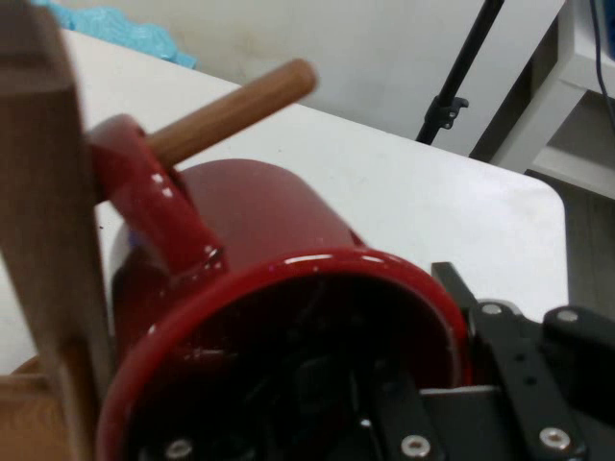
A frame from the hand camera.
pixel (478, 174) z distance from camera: 56.3 centimeters
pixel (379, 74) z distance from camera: 103.9 centimeters
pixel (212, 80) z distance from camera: 56.7 centimeters
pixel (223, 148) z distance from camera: 52.7 centimeters
